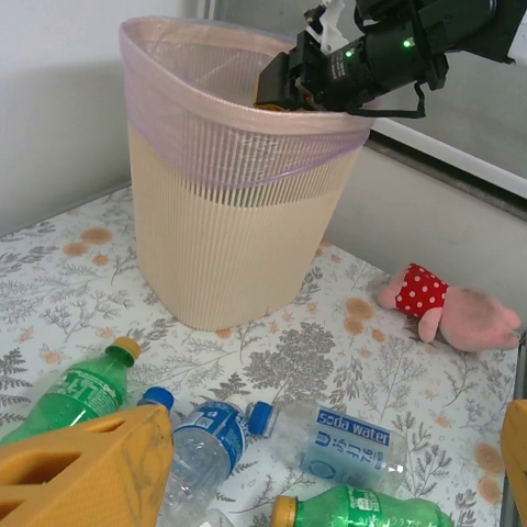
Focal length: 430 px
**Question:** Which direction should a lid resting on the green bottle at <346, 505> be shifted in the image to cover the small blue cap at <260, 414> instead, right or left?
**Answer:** left

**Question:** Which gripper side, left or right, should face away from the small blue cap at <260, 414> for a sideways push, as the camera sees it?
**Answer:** right

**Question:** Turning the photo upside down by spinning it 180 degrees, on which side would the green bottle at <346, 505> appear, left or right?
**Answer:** left

